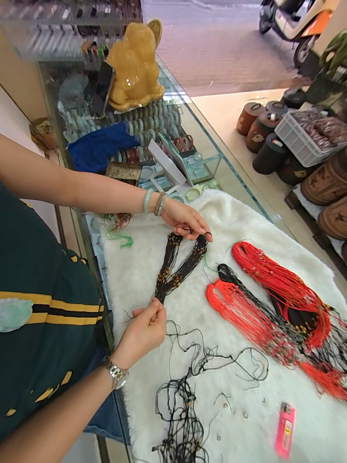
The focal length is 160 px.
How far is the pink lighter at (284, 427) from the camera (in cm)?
30.8
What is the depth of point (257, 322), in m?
0.360
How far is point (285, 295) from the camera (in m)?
0.363
